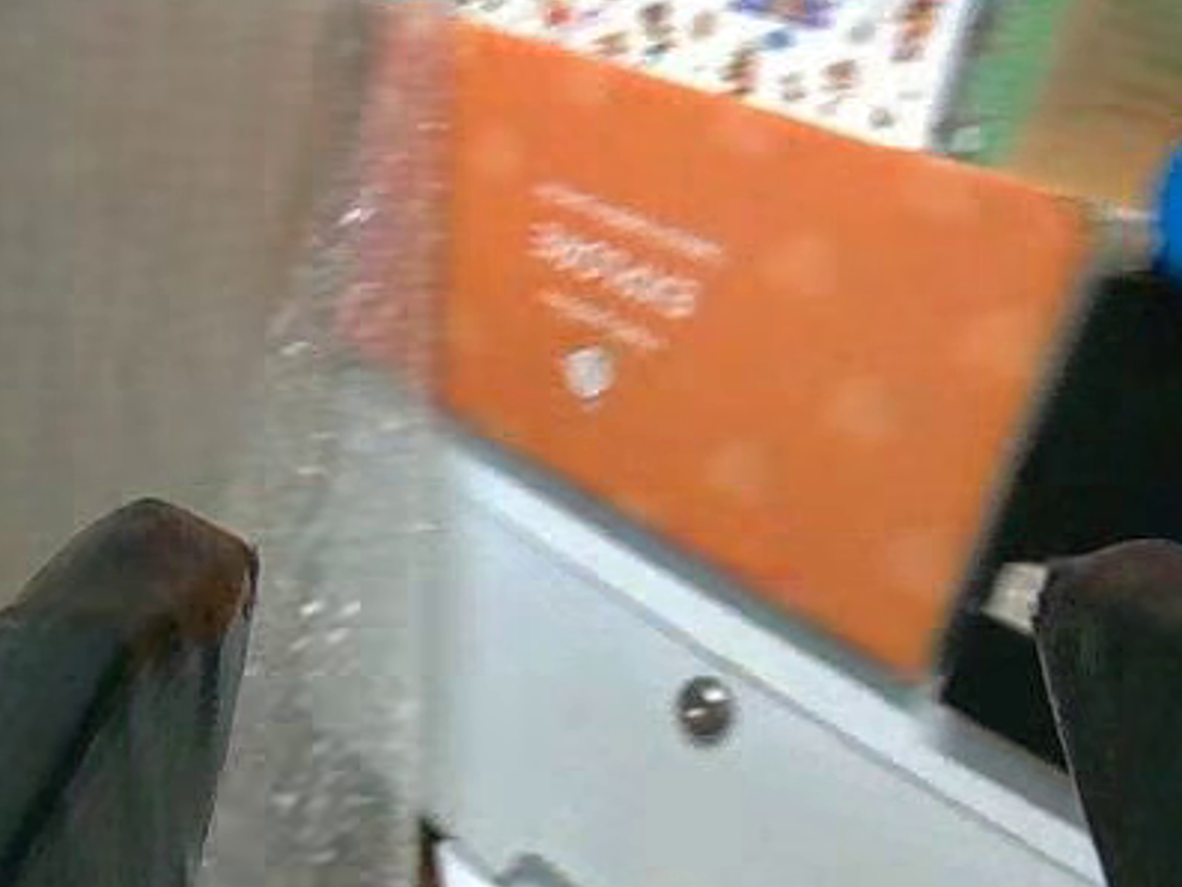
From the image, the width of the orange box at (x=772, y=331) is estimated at 13 cm.
